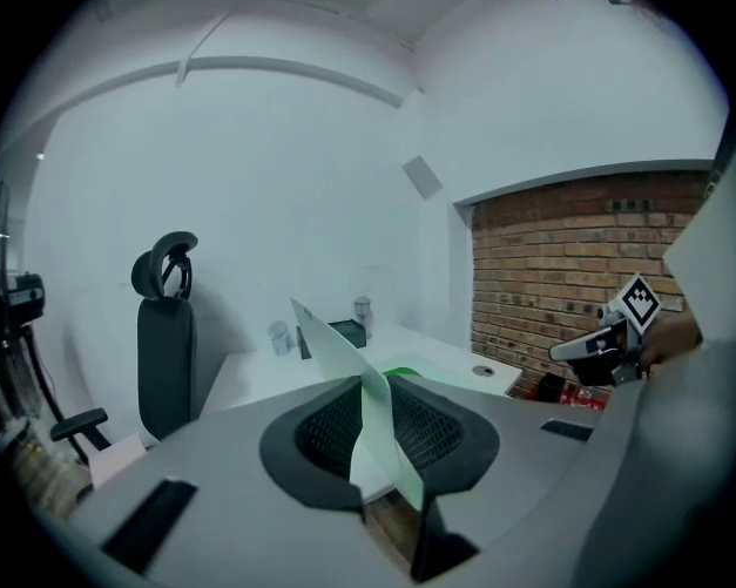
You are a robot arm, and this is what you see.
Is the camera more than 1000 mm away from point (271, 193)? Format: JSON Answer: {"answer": false}
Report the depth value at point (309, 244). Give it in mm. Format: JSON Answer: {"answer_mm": 668}
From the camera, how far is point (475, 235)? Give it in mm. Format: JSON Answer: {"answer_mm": 875}
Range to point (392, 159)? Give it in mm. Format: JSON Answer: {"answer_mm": 809}
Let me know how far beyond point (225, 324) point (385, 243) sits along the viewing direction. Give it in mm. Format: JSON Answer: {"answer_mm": 289}
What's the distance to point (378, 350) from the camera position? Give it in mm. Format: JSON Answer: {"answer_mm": 637}
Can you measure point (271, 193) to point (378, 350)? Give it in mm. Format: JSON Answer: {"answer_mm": 723}
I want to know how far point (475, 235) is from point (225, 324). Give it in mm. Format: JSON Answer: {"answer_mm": 1254}
